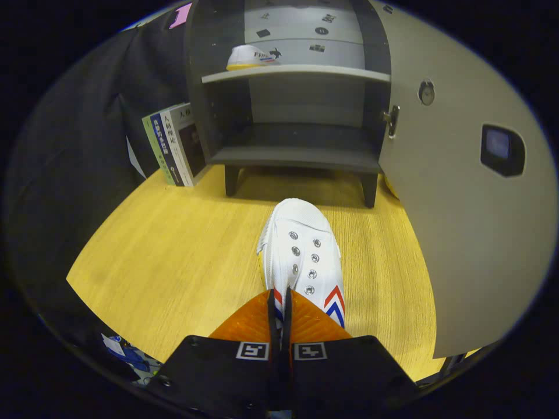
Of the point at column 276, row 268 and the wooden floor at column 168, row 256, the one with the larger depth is the wooden floor at column 168, row 256.
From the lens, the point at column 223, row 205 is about 431 millimeters away.
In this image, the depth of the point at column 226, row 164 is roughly 379 millimeters.
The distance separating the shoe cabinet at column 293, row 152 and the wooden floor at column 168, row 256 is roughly 353 millimeters.
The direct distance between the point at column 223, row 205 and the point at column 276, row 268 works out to 319 millimeters.
